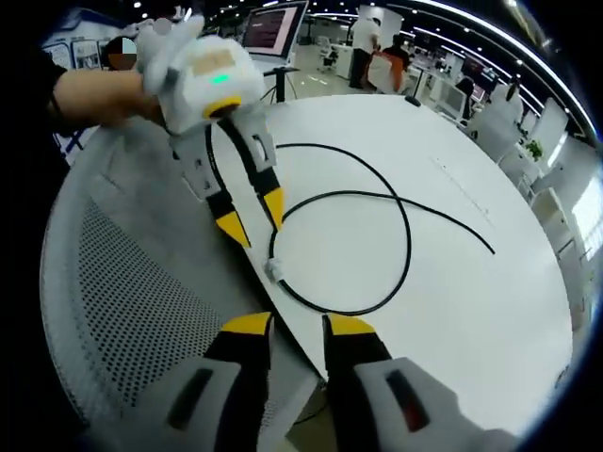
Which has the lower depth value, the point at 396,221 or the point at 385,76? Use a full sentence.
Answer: Looking at the point at 396,221 and the point at 385,76, the camera sits closer to the point at 396,221.
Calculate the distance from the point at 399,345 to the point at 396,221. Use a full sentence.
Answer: Going straight from the point at 399,345 to the point at 396,221 covers 21.9 cm.
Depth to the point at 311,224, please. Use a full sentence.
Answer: The camera sees the point at 311,224 at a depth of 32.7 cm.
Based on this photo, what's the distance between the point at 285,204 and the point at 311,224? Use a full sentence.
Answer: Between the point at 285,204 and the point at 311,224, the distance is 6.2 cm.
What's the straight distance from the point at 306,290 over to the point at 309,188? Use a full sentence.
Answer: The 3D distance between the point at 306,290 and the point at 309,188 comes to 19.2 cm.
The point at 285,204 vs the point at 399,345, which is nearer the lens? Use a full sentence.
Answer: Between the point at 285,204 and the point at 399,345, the one more in the foreground is the point at 399,345.
